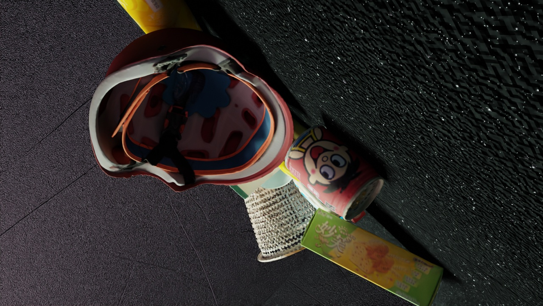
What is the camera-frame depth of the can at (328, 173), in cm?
43.1
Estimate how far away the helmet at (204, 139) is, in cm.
50.4
